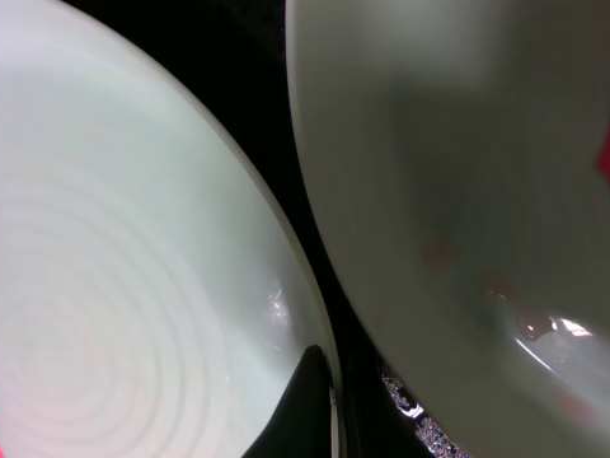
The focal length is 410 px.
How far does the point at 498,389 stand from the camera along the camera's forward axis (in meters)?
0.09

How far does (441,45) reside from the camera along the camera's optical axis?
7.8 centimetres

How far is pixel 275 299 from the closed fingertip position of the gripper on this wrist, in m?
0.02

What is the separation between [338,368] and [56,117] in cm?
9.9

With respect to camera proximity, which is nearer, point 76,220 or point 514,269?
point 514,269

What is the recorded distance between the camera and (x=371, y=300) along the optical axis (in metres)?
0.09

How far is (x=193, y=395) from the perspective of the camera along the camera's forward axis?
12.1 centimetres

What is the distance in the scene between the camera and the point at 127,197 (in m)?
0.11

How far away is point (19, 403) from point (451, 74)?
16.7 cm

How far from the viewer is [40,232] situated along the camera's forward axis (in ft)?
0.41

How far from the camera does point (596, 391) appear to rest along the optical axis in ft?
0.28

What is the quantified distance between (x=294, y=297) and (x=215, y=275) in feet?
0.07

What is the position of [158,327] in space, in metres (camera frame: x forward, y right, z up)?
(0.118, -0.041, -0.028)

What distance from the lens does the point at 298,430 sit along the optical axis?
6.2cm

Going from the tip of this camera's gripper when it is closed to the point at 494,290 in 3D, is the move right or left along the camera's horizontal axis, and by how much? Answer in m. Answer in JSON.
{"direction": "right", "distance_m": 0.037}

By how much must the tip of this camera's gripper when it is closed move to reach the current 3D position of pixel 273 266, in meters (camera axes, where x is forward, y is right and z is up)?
(0.009, -0.012, 0.025)

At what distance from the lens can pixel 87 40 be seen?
0.342 feet

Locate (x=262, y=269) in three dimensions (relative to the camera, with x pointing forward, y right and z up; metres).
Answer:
(0.105, -0.011, -0.010)

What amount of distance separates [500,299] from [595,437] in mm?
37

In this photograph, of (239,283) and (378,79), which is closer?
(378,79)

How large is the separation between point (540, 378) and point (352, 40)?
8.3cm

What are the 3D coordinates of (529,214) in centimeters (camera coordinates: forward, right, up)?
(8.2, 4.6, 0.3)

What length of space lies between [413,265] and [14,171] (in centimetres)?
11.3

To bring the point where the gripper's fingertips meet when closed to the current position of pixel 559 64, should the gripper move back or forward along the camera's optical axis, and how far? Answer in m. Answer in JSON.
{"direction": "back", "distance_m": 0.020}
